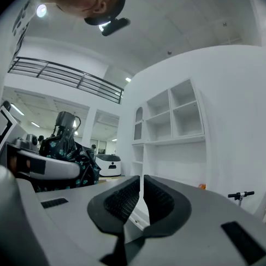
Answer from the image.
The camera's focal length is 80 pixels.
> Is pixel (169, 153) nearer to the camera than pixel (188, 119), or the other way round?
Pixel (188, 119) is nearer.
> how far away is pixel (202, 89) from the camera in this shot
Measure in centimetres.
The camera is 79.8 centimetres from pixel (202, 89).
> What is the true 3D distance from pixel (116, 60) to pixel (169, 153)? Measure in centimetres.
The distance is about 450.6 centimetres.
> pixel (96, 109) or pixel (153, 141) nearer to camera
Pretty sure it's pixel (153, 141).
